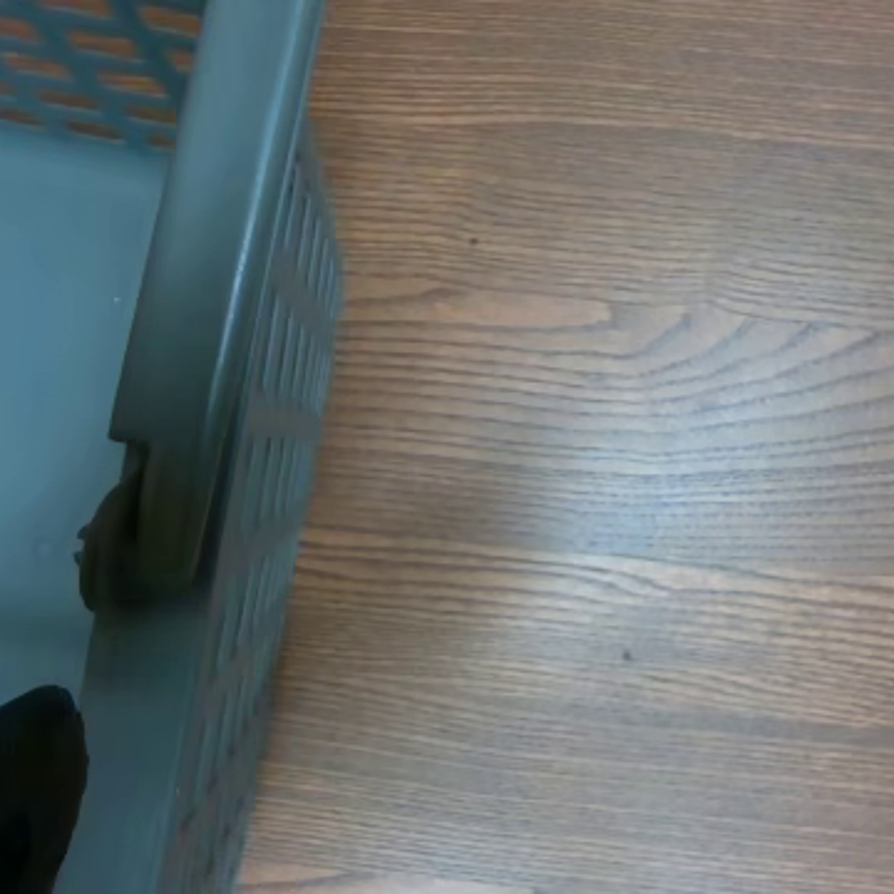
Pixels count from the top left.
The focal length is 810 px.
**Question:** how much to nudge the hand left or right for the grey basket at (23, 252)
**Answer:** Left by 23.1 centimetres.

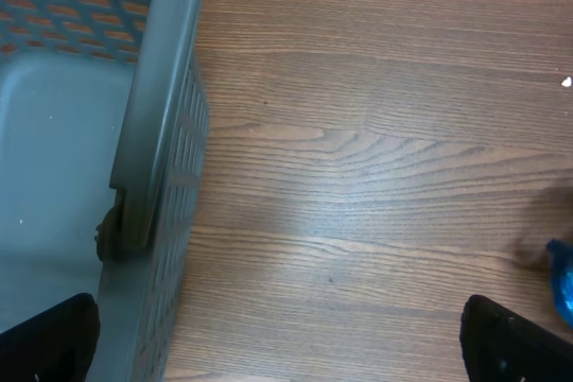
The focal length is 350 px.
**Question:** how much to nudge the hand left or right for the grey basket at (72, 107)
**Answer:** Left by 23.1 centimetres.

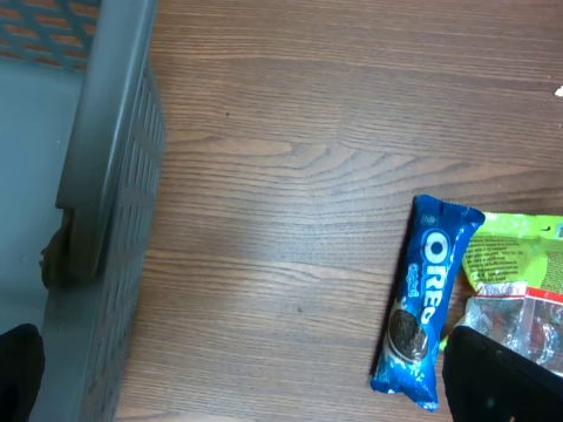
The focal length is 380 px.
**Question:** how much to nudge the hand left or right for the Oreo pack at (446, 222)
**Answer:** Right by 20.0 centimetres.

